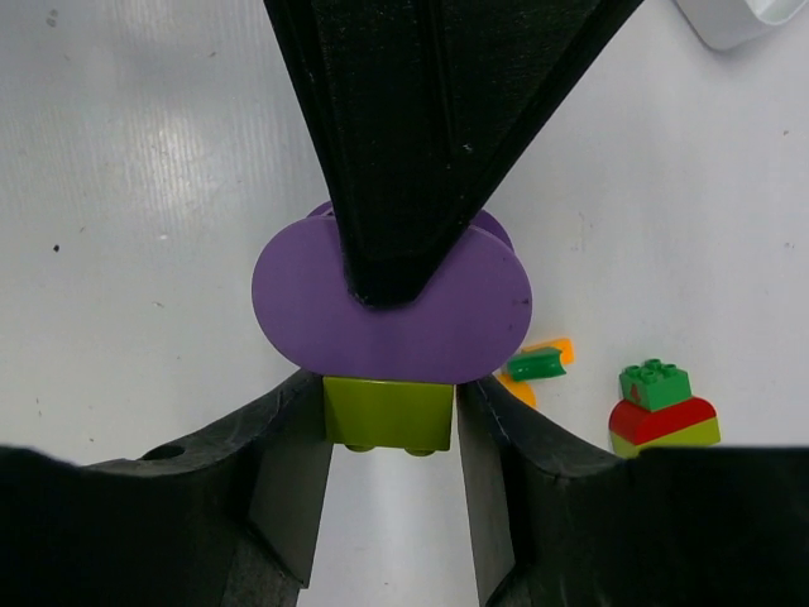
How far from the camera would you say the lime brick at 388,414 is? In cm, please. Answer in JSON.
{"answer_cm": 12.0}
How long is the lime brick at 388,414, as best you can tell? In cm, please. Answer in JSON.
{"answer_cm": 3.1}
